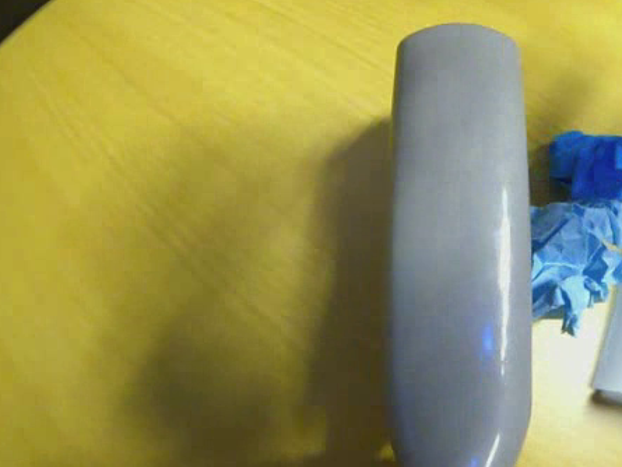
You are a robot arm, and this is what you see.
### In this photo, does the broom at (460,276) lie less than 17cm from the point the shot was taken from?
yes

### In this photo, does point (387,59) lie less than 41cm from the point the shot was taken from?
yes

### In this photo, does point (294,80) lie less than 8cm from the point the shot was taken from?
no

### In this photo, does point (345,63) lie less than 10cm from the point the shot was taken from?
no

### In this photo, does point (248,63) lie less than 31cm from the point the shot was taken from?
yes

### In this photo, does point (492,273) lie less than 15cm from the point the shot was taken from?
yes

